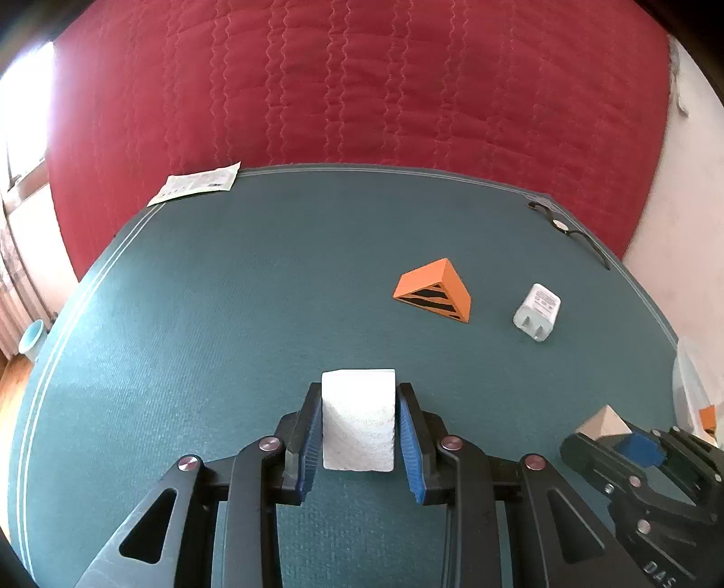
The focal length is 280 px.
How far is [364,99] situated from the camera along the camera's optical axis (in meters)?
0.360

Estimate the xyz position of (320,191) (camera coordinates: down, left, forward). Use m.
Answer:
(-0.163, 0.056, 0.332)

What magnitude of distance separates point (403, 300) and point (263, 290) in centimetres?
10.3

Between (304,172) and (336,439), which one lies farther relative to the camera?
(304,172)

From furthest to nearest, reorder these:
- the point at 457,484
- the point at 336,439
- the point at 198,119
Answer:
the point at 198,119 → the point at 336,439 → the point at 457,484

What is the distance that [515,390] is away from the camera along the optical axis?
0.500ft

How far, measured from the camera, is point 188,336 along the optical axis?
16.0 centimetres

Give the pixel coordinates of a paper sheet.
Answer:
(197,183)

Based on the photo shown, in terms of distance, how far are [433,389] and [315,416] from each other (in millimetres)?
79

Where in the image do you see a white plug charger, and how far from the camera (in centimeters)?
(537, 312), 17.3 centimeters

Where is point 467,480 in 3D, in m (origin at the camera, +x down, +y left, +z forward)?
(0.043, -0.027, 0.062)

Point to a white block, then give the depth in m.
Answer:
(359,419), 0.105 m

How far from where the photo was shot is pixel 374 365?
160mm

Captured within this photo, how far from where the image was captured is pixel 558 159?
17.07 inches

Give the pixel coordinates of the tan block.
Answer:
(604,423)

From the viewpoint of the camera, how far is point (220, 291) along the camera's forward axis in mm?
192

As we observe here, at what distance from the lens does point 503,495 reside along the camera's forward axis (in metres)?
0.063

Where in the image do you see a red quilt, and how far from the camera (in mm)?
(362, 82), 337 mm

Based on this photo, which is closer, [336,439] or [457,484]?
[457,484]

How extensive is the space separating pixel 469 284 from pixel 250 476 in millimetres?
212

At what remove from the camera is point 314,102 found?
35.4 cm

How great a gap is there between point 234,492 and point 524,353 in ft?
0.622

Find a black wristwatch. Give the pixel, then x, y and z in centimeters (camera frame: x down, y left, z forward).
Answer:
(566, 229), at (-14.1, -32.2, 34.3)
